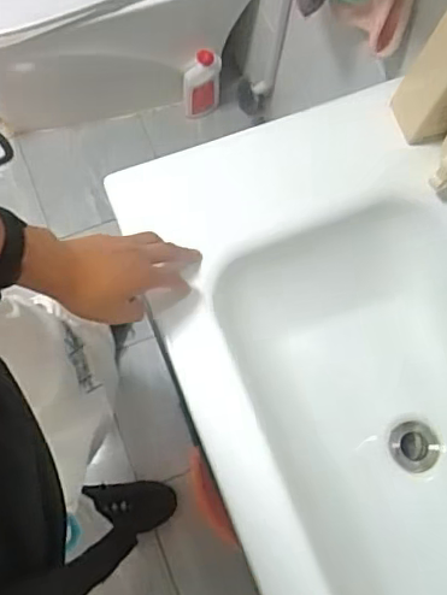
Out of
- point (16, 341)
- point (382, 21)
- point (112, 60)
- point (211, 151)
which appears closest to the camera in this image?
point (16, 341)

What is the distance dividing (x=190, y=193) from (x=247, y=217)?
0.072 metres

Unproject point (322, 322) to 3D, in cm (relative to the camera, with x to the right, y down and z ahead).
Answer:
(12.6, 3.1, 86.4)

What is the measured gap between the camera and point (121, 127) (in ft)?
5.494

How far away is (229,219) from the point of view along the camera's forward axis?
0.793 metres

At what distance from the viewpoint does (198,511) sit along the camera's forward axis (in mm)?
1431

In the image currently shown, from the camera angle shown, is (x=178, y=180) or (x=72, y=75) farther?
(x=72, y=75)

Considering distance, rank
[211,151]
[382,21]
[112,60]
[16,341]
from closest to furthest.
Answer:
1. [16,341]
2. [211,151]
3. [382,21]
4. [112,60]

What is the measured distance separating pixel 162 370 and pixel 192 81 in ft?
2.178

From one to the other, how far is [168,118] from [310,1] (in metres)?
0.750

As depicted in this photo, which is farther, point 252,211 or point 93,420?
point 252,211

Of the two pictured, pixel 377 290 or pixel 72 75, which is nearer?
pixel 377 290

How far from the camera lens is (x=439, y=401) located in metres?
0.821

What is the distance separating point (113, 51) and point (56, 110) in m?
0.272

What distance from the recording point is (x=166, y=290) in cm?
71.2

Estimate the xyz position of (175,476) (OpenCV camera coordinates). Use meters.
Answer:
(-0.103, 0.381, 1.449)

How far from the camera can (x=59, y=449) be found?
562 mm

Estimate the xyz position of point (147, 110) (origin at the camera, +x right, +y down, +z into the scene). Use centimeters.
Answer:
(-18.7, -46.1, 164.3)

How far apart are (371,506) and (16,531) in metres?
0.497

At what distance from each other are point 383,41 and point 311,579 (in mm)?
710

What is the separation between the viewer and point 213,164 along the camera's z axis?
78.2cm

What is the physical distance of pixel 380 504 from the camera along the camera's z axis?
0.820 m

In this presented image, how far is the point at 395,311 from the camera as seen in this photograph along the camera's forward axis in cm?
83.6
